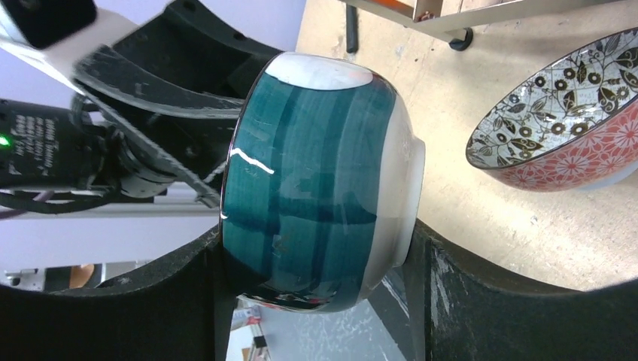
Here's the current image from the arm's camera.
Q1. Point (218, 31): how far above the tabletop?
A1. Its height is 0.239 m.

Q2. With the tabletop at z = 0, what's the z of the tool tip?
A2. I'd estimate 0.202 m.

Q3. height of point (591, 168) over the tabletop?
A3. Its height is 0.070 m.

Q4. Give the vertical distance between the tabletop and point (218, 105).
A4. It's 0.245 m up.

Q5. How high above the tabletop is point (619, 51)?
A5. Its height is 0.019 m.

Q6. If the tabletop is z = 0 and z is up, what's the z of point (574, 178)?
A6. It's 0.070 m up.

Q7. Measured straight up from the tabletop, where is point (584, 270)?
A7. Its height is 0.000 m.

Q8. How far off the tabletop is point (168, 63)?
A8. Its height is 0.263 m.

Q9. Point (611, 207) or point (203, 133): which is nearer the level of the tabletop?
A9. It's point (611, 207).

